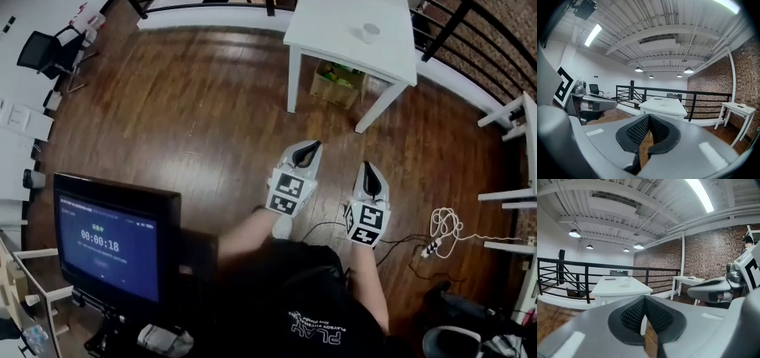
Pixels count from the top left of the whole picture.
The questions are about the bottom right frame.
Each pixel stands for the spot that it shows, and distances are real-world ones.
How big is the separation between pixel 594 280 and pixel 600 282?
5.541 metres

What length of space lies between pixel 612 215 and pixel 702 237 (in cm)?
328.3

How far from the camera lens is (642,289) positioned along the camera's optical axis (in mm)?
700

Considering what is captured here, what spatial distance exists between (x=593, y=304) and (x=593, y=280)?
4.843 metres

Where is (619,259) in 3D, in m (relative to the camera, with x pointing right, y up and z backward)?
(-2.870, 0.815, -5.867)

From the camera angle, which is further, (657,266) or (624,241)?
(624,241)

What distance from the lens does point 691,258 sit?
222.0 cm

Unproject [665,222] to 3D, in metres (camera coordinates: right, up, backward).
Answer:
(0.826, 2.041, -2.496)

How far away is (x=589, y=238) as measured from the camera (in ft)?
13.434

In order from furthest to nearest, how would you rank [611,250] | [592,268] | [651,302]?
[611,250] → [592,268] → [651,302]

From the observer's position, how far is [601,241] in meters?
4.743

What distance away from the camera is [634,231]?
3020mm

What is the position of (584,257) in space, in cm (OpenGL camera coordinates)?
(-554.6, 88.3, -410.3)

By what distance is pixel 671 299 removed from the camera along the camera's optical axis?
6.412 ft

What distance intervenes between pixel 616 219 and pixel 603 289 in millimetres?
3245

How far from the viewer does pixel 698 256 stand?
2.012 meters

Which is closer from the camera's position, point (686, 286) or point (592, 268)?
point (686, 286)

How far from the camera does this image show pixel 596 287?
0.515 metres

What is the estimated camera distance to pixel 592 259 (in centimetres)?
450.3

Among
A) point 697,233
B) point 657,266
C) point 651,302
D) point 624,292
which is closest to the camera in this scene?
point 651,302

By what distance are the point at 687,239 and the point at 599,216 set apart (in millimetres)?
4028

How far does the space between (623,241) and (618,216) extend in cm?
305.1
